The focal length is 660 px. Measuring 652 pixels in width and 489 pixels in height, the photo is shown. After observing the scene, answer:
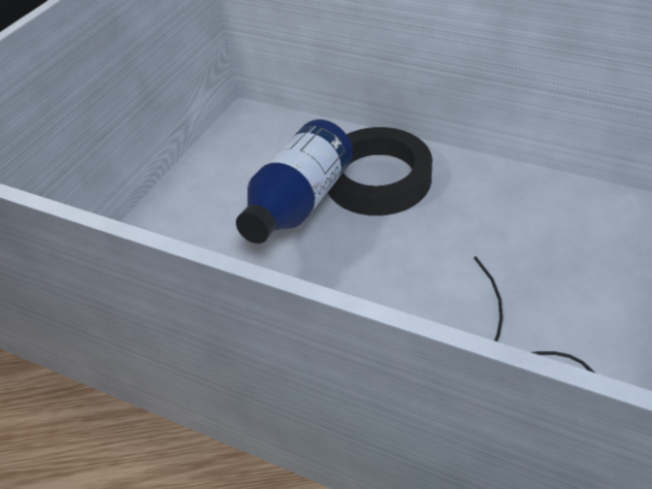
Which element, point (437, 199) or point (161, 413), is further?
point (437, 199)

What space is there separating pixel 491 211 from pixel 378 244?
117 millimetres

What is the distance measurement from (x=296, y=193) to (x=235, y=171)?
179 mm

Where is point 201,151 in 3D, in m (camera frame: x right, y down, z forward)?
(-0.138, -0.103, 0.737)

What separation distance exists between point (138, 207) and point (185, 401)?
10.85 inches

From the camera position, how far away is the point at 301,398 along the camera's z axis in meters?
0.383

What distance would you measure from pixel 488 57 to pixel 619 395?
43.2 centimetres

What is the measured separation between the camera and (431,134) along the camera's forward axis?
28.01 inches

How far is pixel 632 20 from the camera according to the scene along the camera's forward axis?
534 mm

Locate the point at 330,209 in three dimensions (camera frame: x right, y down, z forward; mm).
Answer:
(5, -35, 658)

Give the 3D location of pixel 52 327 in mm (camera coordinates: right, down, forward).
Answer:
(-195, 59, 483)

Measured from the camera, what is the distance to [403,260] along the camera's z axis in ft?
1.978

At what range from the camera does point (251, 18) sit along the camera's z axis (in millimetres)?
712

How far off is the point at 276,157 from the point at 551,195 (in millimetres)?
277

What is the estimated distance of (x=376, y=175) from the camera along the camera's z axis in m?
0.687

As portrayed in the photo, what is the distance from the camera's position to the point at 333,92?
73.3cm

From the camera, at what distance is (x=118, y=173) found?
0.649m

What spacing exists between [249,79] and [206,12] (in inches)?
3.79

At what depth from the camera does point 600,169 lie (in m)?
0.646
